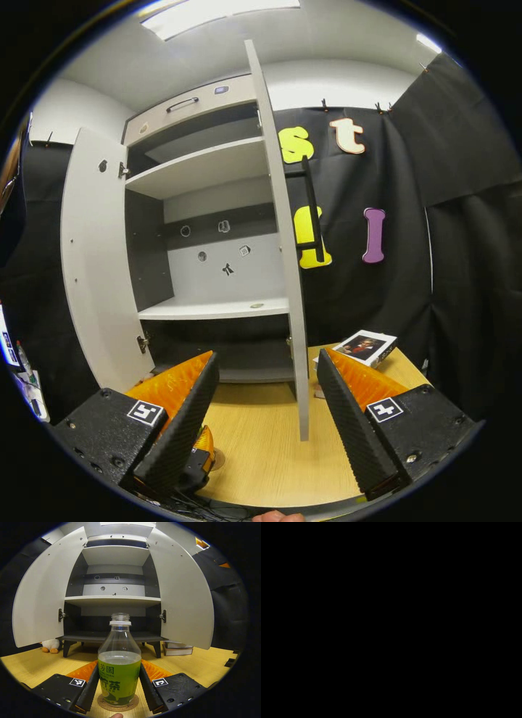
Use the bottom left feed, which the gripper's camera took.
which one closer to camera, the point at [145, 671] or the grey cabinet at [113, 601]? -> The point at [145, 671].
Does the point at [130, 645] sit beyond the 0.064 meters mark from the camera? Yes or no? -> Yes.
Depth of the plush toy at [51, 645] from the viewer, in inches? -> 12.1 inches.
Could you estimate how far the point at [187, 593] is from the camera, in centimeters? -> 21.4 centimeters.
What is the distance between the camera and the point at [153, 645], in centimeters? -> 38.5 centimeters.
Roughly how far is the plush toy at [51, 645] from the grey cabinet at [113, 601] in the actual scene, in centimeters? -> 43.7 centimeters.
